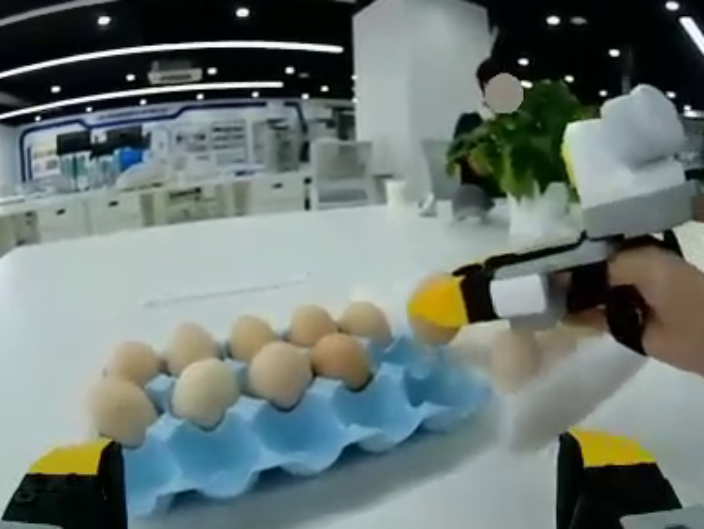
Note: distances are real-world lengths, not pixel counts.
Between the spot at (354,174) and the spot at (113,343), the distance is 113.7 inches.
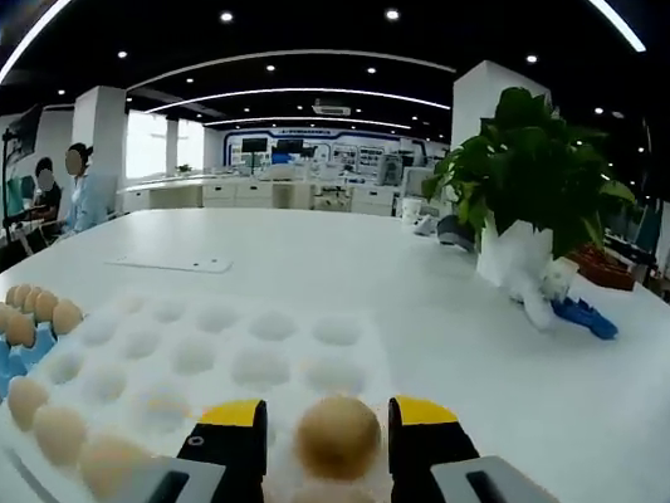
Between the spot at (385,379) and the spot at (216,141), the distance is 277.5 inches.
